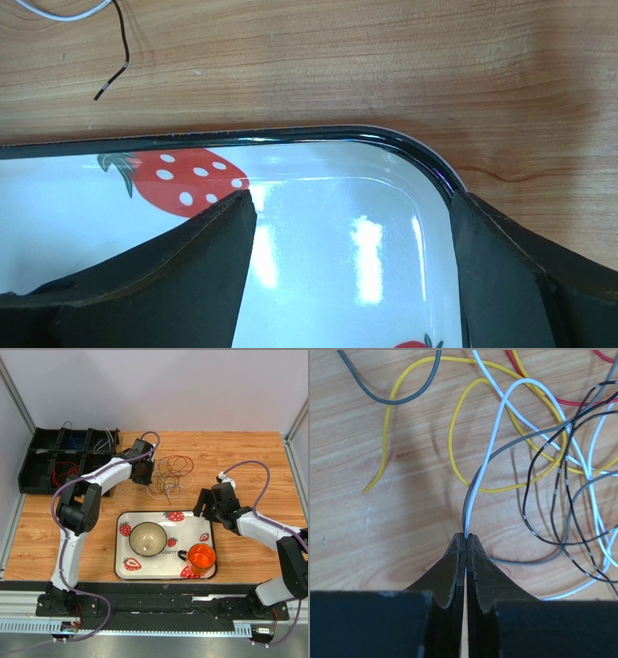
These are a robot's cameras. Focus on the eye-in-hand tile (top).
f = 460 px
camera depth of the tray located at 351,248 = 190 mm.
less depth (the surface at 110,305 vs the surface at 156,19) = The surface at 110,305.
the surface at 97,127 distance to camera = 243 mm.
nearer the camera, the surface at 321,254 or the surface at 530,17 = The surface at 530,17.
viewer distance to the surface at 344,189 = 185 mm.
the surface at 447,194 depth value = 155 mm.
